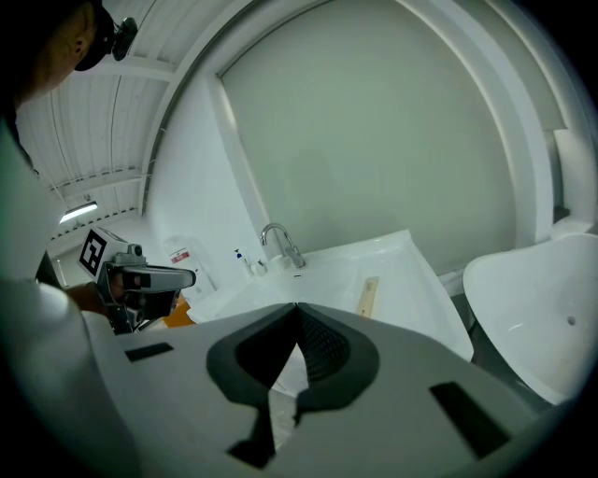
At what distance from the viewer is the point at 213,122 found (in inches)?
29.40

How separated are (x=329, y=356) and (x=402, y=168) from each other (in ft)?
2.611

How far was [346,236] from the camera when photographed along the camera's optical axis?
2.579 feet

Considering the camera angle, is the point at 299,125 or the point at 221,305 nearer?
the point at 221,305

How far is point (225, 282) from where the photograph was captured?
1.244m

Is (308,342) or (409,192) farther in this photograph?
(409,192)

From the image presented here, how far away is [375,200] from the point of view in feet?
2.170

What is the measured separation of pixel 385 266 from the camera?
1.413 ft

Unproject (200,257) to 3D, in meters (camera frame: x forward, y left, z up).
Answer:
(1.341, 1.082, -0.230)

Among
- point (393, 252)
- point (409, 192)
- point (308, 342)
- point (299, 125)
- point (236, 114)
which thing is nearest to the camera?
point (308, 342)

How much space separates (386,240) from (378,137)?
503 mm

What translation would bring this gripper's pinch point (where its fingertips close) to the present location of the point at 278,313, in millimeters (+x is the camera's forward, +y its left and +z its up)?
(-23, 6, 4)

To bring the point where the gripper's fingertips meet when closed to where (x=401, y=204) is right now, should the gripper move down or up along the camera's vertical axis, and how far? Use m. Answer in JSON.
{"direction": "up", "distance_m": 0.211}

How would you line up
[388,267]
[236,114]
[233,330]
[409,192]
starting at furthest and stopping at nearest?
1. [236,114]
2. [409,192]
3. [388,267]
4. [233,330]

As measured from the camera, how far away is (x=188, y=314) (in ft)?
1.821

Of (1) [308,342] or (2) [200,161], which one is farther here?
(2) [200,161]

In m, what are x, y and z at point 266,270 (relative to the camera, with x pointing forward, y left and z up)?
(0.845, 0.204, -0.211)

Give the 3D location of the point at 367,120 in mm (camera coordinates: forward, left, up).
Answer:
(546, -339, 576)

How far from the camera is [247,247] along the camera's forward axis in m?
0.933

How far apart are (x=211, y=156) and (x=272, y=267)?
89.9 centimetres

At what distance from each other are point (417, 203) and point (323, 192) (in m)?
0.496

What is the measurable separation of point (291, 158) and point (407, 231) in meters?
0.716

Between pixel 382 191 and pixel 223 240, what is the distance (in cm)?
112.4

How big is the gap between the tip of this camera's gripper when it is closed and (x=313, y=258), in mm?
607

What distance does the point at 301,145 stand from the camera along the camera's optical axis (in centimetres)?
72.4

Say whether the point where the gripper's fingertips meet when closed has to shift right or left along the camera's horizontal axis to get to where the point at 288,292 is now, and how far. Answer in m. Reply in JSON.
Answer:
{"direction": "left", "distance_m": 0.052}

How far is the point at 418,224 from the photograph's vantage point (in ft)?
1.966
